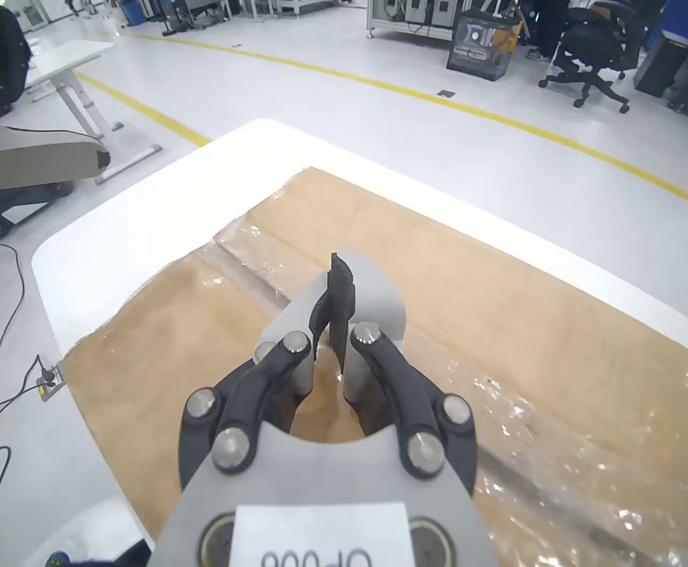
Quick one: depth of point [153, 438]? [millimeters] Answer in JSON.
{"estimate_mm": 128}
Work out how far point [273, 383] is from the camera's viewpoint. [millimeters] Answer in JSON.
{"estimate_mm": 74}
For this photo, is point [503, 269] or point [353, 542] closer to the camera? Answer in JSON.
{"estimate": "point [353, 542]"}
How much distance separates the camera from point [387, 227]? [millimeters] Answer in JSON.
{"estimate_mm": 196}
camera distance: point [248, 145] less than point [214, 88]? Answer in JSON.
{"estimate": true}
So how far is point [503, 269] from point [248, 145]? [millimeters] Answer in JSON.
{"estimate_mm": 591}
